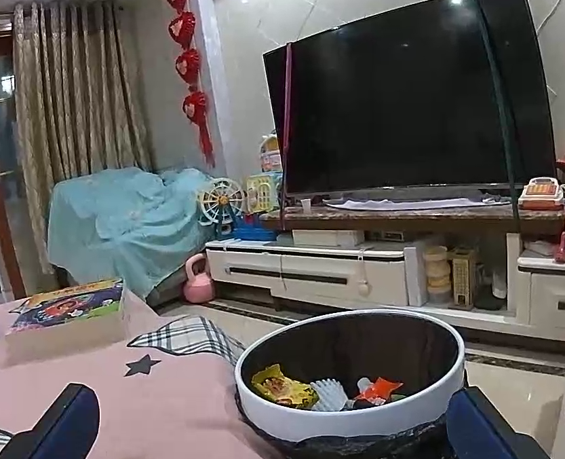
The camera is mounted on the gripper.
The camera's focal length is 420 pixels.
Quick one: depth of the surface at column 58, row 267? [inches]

The surface at column 58, row 267 sits about 97.3 in away.

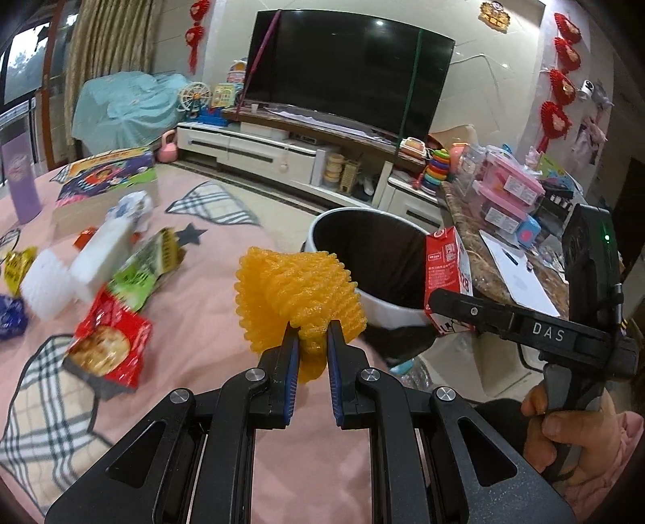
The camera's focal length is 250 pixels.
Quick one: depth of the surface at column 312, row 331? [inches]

The surface at column 312, row 331 sits about 4.1 in away.

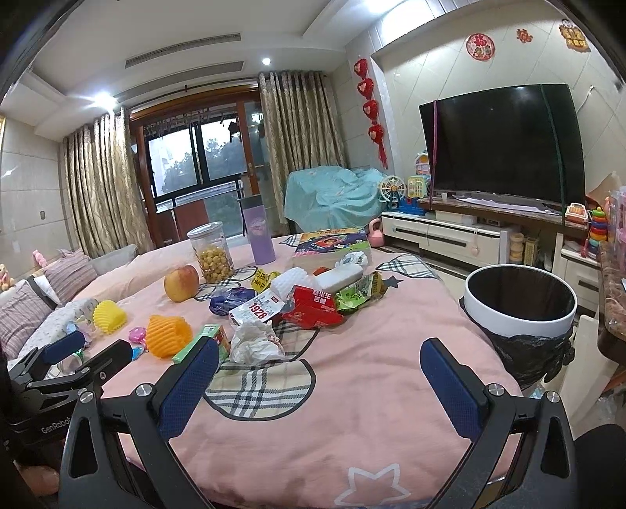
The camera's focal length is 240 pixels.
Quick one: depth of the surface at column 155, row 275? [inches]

The surface at column 155, row 275 sits about 56.2 in away.

